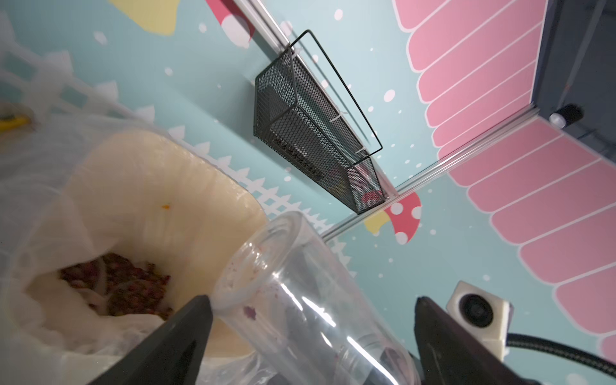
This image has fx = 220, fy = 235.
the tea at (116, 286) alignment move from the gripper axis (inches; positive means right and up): [-11.6, -7.3]
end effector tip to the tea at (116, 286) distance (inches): 15.1
